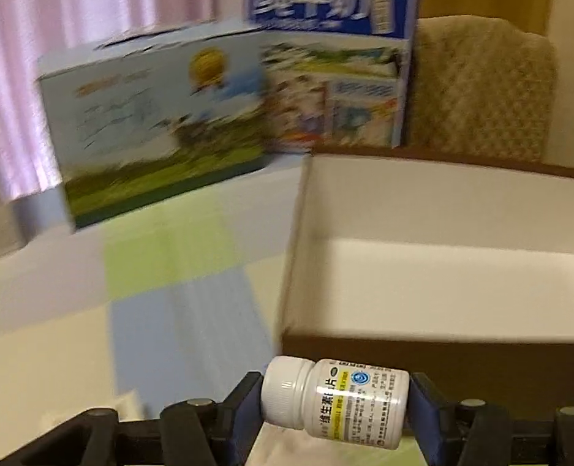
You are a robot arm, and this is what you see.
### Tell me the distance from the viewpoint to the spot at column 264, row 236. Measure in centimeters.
51.7

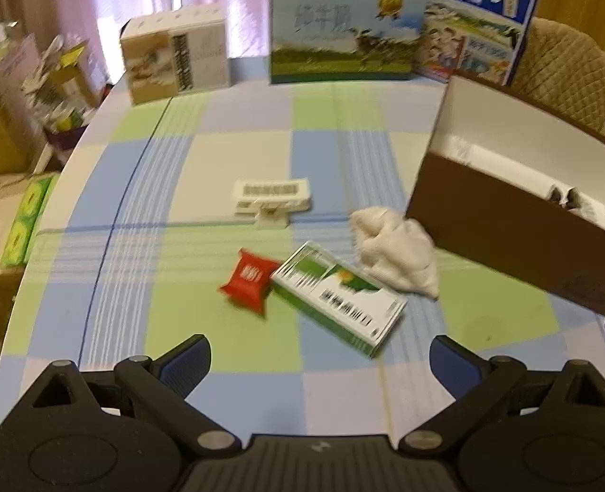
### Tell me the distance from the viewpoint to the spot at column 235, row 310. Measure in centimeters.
32.9

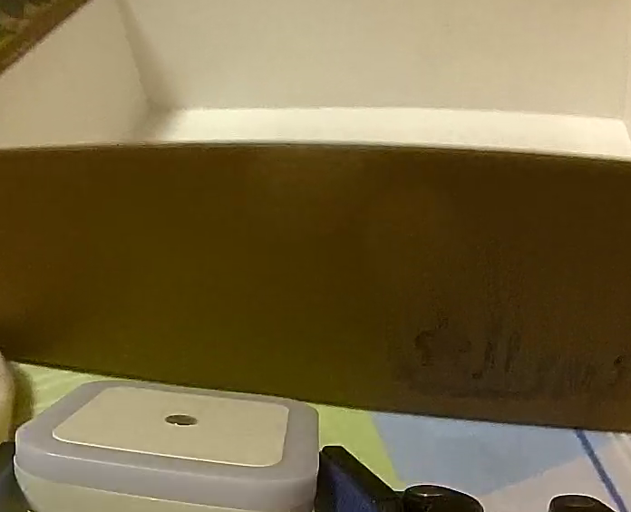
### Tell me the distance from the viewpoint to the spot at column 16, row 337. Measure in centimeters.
28.7

